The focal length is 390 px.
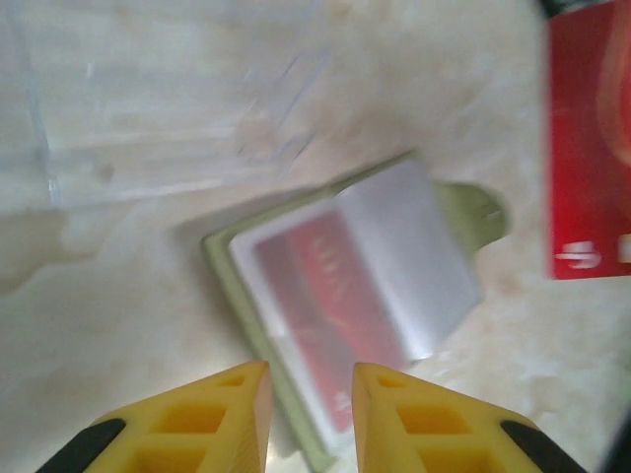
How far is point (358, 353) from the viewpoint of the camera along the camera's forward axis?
176mm

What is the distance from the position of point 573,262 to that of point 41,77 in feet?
0.67

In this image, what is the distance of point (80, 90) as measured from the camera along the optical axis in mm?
150

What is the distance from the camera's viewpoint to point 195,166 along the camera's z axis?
168 mm

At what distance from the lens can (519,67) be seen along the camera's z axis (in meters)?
0.34

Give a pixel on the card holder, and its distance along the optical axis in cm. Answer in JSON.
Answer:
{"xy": [471, 210], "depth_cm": 24.5}

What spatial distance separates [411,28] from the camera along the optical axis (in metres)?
0.27

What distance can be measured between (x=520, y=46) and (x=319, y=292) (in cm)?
33.0

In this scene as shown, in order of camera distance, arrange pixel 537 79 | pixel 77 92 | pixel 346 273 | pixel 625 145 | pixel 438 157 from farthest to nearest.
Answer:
pixel 537 79 → pixel 438 157 → pixel 346 273 → pixel 77 92 → pixel 625 145

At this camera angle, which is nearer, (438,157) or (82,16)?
(82,16)

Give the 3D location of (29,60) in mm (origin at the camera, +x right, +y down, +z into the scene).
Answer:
(-104, -67, 143)

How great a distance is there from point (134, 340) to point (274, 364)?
0.173 feet

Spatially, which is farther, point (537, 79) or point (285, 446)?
point (537, 79)

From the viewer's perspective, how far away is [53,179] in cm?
13.9

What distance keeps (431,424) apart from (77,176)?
0.467 feet

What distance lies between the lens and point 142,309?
0.15 meters

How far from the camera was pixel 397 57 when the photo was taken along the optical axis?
0.26m

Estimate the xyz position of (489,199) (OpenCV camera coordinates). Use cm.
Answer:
(10.9, -2.4, 23.4)
